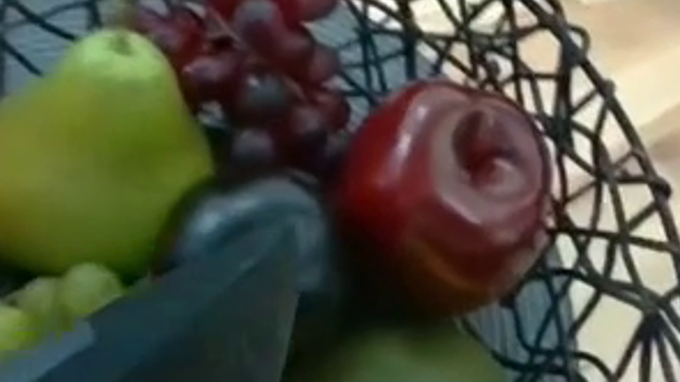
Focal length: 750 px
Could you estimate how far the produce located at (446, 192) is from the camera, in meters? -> Approximately 0.22m.
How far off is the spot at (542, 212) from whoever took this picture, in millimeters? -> That's 226mm.
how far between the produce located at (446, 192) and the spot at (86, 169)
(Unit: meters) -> The distance is about 0.11m.
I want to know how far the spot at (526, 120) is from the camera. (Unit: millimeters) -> Close to 235mm.
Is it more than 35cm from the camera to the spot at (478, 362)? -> No
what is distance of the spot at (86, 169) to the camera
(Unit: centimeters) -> I'd estimate 25cm.
